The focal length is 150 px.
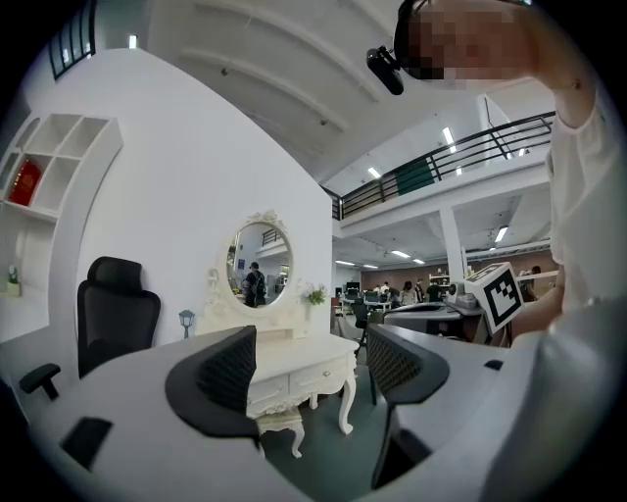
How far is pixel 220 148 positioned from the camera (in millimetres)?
849

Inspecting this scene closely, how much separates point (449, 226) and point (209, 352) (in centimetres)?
305.1

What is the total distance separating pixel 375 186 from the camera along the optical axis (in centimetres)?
338.4

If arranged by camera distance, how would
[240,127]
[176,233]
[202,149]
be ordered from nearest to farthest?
1. [176,233]
2. [202,149]
3. [240,127]

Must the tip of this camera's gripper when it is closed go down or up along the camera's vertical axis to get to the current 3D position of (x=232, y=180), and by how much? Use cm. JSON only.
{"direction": "up", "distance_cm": 53.0}

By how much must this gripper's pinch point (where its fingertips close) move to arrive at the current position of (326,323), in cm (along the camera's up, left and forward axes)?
(-58.6, -10.5, 112.4)

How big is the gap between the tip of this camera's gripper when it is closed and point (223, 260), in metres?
0.842

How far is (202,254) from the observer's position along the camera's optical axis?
0.701 m

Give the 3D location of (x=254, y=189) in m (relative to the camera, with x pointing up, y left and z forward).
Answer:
(0.440, 0.426, 0.969)

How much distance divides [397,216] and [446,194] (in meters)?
1.032

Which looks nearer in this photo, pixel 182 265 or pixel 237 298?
pixel 182 265

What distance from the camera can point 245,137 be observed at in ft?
3.263

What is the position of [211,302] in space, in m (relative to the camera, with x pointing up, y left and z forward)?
(-0.282, 0.564, 0.692)

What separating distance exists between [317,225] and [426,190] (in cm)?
243.6

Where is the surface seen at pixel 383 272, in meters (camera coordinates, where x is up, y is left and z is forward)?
(-0.949, -3.152, 6.302)

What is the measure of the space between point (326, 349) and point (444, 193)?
3.067 m

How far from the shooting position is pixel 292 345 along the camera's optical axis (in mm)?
774

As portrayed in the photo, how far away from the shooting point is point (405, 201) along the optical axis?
260.4 cm

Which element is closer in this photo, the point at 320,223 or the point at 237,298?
the point at 237,298

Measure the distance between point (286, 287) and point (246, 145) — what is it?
117.3cm

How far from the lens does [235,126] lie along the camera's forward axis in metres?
0.949

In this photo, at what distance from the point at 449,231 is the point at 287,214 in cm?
261.6

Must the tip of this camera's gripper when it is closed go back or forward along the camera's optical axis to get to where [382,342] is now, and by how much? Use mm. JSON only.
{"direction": "back", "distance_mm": 43}

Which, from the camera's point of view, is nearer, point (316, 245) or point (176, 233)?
point (176, 233)

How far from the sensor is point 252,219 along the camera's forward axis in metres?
0.913

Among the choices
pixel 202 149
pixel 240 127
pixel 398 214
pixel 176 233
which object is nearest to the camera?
pixel 176 233

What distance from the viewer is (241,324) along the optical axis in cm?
78.0
